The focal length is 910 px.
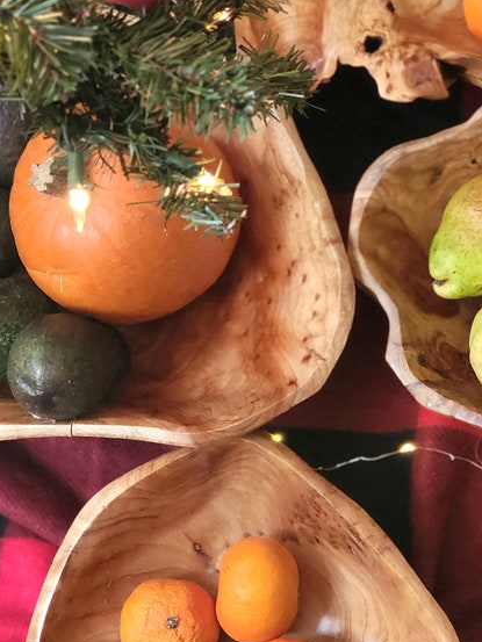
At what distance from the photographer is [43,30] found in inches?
18.2

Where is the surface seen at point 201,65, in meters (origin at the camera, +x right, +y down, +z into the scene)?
(-0.02, -0.14, 0.51)

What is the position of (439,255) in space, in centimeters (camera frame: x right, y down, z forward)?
(17, -5, 76)

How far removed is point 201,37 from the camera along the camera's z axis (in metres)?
0.54

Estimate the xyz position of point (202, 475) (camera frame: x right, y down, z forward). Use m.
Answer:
(-0.03, 0.13, 0.80)

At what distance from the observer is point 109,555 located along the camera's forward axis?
0.80 meters

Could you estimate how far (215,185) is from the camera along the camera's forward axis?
0.59 metres

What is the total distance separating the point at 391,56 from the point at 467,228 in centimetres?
17

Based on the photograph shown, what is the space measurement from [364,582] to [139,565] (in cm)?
19

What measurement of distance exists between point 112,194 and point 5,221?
0.46ft

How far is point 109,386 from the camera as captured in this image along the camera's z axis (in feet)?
2.49

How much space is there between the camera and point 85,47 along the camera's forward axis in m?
0.51

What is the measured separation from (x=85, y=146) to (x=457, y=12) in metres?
0.46

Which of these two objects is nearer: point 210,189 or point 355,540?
point 210,189

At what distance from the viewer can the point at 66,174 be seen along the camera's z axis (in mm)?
640

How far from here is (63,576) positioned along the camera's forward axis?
0.77 m

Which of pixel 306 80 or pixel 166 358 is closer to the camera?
pixel 306 80

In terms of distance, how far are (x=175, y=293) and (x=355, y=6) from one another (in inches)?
12.9

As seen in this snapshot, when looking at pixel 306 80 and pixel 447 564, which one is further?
pixel 447 564

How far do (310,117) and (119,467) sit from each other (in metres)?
0.39

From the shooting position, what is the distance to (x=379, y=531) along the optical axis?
0.76 metres
